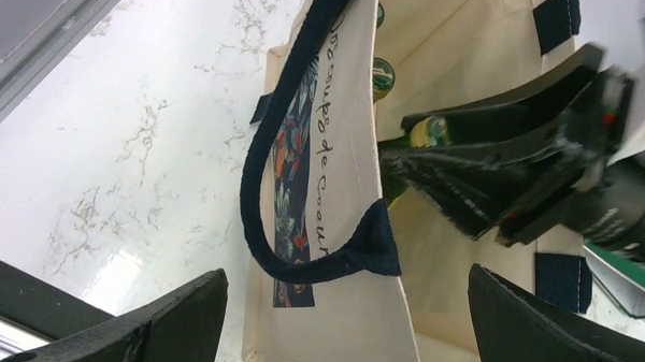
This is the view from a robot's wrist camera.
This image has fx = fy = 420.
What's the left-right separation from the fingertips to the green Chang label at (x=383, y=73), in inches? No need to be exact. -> It comes to 1 in to the right.
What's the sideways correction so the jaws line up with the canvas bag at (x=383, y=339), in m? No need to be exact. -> 0.02 m to the right to line up with the canvas bag at (x=383, y=339).
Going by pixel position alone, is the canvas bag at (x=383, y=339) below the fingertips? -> Yes.
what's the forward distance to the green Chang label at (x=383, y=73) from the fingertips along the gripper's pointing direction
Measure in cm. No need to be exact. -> 19 cm from the fingertips.
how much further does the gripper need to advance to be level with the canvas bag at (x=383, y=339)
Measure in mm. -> Still 8 mm.
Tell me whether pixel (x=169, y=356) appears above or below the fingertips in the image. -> In the image, pixel (x=169, y=356) is below the fingertips.
